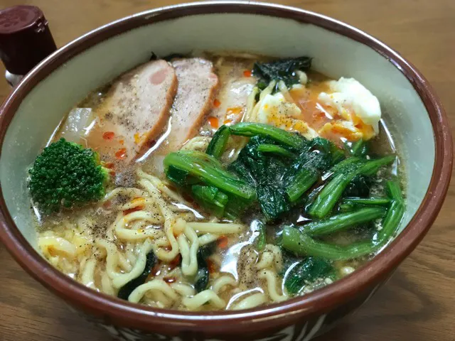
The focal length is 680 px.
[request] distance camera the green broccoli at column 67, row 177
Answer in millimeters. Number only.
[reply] 285
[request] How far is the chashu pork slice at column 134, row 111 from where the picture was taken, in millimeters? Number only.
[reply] 328
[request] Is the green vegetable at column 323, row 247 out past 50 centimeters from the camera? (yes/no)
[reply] No
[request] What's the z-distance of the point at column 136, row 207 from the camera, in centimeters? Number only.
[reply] 29.0
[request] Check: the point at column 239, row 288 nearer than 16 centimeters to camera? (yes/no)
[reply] No
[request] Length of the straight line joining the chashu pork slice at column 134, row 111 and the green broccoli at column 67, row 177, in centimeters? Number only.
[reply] 5.8
